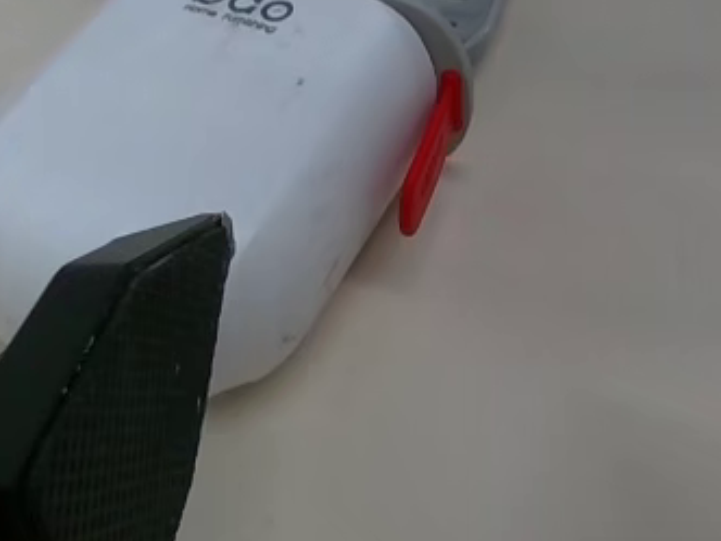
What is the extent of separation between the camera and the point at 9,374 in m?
0.07

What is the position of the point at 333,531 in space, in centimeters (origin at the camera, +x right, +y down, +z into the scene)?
(-0.4, 3.9, 13.2)

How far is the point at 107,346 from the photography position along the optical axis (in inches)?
2.81

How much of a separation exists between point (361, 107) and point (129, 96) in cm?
3.8

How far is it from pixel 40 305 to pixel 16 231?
0.06 m

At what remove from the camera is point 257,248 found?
12.7 centimetres

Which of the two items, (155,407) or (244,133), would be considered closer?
(155,407)

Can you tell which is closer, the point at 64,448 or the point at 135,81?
the point at 64,448

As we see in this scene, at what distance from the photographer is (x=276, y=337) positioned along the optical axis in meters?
0.14

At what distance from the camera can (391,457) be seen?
14.0 cm

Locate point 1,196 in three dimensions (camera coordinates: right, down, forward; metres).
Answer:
(-0.054, -0.011, 0.133)

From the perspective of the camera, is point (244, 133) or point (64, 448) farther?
point (244, 133)

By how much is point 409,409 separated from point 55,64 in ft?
0.28

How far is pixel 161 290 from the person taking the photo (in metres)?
0.08

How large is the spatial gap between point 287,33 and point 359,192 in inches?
1.20

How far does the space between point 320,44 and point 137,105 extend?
32 millimetres

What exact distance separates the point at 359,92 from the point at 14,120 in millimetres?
56

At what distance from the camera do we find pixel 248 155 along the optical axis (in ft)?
0.44

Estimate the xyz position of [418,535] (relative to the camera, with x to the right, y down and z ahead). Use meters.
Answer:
(0.009, 0.040, 0.131)

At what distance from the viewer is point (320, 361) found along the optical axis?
0.15 m

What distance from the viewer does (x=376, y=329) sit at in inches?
6.27
